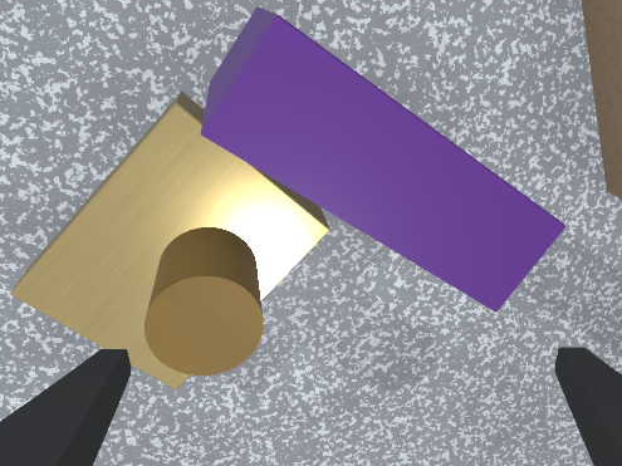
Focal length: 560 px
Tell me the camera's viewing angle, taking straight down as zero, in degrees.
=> 24
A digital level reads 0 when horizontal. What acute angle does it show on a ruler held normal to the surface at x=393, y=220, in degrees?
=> 90
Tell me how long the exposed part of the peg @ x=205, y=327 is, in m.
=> 0.04
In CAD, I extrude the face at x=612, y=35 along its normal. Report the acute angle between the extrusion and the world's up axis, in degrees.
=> 90
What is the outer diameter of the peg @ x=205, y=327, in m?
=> 0.04
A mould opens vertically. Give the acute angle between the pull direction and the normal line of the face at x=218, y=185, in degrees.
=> 0
